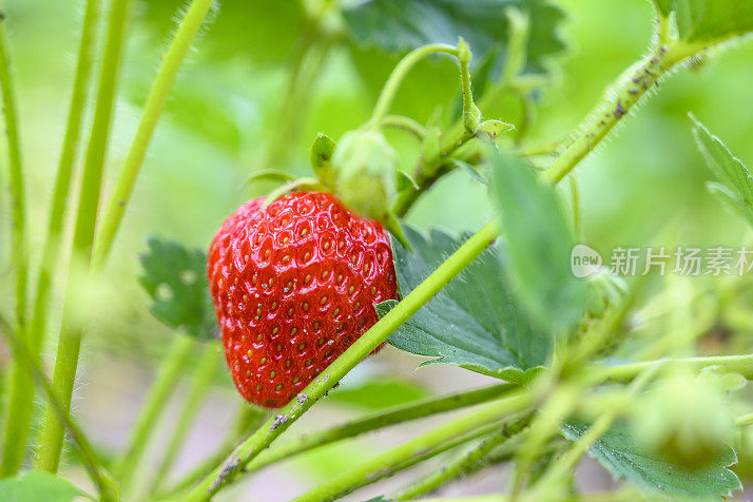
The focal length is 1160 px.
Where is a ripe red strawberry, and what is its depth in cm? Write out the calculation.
Pixel: (295, 289)
Edge pixels: (245, 397), (338, 200)
Size in pixels = √((338 − 245)² + (397 − 200)²) = 218 px
Physical size ≈ 3.8 cm
Depth = focal length × physical size ÷ size in pixels = 1160 × 3.8 ÷ 218 = 20.2 cm
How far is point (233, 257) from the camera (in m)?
0.20
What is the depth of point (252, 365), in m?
0.20
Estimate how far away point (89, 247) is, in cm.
19.6
